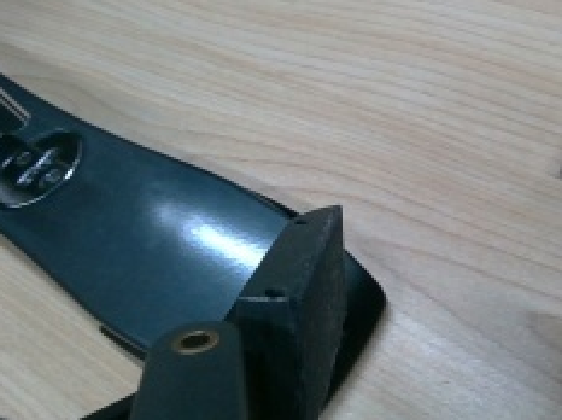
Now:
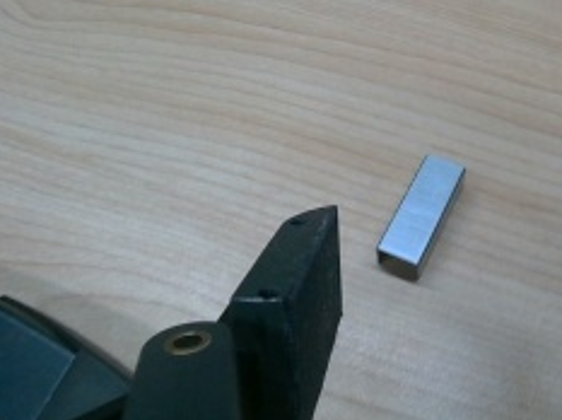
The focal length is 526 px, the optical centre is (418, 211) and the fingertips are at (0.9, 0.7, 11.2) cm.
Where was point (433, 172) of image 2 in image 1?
out of view
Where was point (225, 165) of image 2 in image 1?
[407, 83]
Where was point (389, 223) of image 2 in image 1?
out of view
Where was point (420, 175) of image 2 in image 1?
out of view
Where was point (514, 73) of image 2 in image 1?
out of view
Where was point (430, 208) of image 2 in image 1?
out of view
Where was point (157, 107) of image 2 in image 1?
[341, 33]
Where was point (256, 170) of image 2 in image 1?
[436, 87]
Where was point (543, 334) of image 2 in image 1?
out of view
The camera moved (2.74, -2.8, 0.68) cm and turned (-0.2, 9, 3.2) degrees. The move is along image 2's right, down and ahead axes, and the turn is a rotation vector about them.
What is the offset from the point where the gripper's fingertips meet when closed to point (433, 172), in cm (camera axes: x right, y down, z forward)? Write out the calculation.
Match in image 1: out of view, so can't triangulate
Depth by eye ~ 15.4 cm
Right of the camera = (x - centre x) * depth / focal length = (433 - 418) * 15.4 / 526 = 0.4 cm
Down from the camera = (y - centre y) * depth / focal length = (172 - 211) * 15.4 / 526 = -1.1 cm
From the fingertips = (right, down, depth) - fingertips = (0.4, -1.1, 15.4) - (0.9, 0.7, 11.2) = (-0.5, -1.8, 4.2) cm
Between the fingers? no
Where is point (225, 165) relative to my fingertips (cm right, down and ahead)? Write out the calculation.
Match in image 1: (407, 83)
Lens distortion: small
Corrected for the turn = (407, 83) rotated by (0.2, -9, -3.2) degrees = (316, 82)
Parallax in x = 316 - 225 = 91 px
Pixels from centre = 316 - 418 = -102 px
Depth = (focal length * move right - pixels from centre * move ahead) / parallax = (526 * 2.74 - (-102) * 0.68) / 91 = (1441.24 - (-69.36)) / 91 = 1510.6 / 91 = 16.6 cm
Right of the camera = (x - centre x) * depth / focal length = (225 - 418) * 16.6 / 526 = -6.1 cm
Down from the camera = (y - centre y) * depth / focal length = (165 - 211) * 16.6 / 526 = -1.5 cm
From the fingertips = (right, down, depth) - fingertips = (-6.1, -1.5, 16.6) - (0.9, 0.7, 11.2) = (-7.0, -2.2, 5.4) cm
Between the fingers? no
